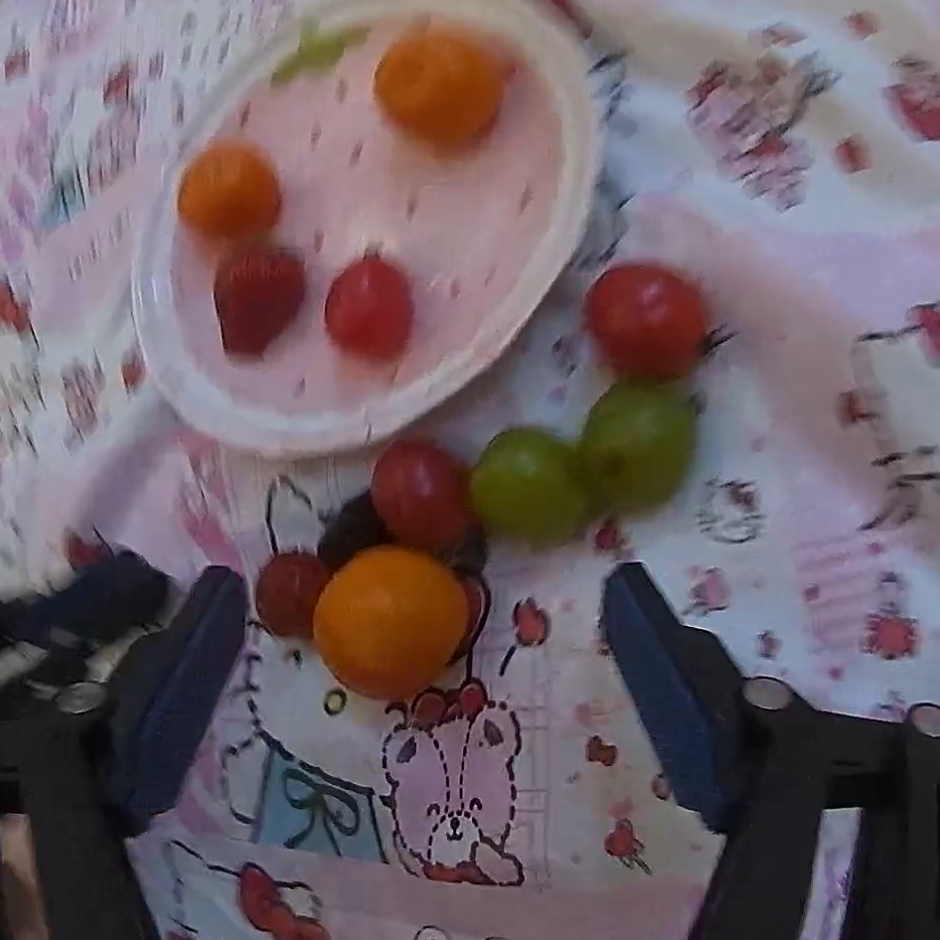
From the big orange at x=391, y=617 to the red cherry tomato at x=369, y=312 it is 3.7 inches.
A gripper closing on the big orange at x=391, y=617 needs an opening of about 1.5 inches.
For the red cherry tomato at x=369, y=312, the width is 1.1 inches.
